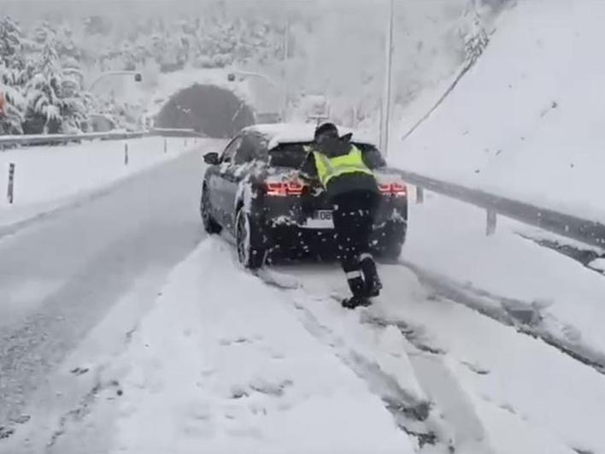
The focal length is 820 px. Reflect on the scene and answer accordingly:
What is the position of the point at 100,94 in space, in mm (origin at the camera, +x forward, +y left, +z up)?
(77621, 19135, 12542)

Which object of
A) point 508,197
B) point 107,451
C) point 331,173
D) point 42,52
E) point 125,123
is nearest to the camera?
point 107,451

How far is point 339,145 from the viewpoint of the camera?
7.91 meters

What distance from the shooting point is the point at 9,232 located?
517 inches

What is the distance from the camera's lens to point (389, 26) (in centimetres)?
2626

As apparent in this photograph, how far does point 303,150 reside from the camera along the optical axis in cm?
981

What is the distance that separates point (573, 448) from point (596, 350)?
222 centimetres

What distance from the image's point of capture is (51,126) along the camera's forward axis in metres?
45.2

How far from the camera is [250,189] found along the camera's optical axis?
9.59 meters

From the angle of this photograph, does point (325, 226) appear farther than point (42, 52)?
No

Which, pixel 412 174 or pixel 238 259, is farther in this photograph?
pixel 412 174

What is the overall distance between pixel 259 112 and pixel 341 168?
70.6 meters

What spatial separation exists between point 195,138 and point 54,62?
888 inches

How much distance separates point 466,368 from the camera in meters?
6.12

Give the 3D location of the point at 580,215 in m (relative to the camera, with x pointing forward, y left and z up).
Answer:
(9.44, -3.22, 0.14)

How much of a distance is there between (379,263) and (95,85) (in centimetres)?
7071

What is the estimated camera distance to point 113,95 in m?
76.2

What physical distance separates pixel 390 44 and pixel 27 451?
2343cm

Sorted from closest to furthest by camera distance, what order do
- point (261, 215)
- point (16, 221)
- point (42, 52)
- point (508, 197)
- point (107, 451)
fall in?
point (107, 451) → point (261, 215) → point (508, 197) → point (16, 221) → point (42, 52)

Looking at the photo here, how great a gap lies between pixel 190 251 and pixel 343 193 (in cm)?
420

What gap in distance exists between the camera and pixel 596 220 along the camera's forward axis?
885cm

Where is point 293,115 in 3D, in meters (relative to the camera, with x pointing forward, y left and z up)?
(72.89, 0.80, 9.90)

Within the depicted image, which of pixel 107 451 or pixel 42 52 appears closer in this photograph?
pixel 107 451
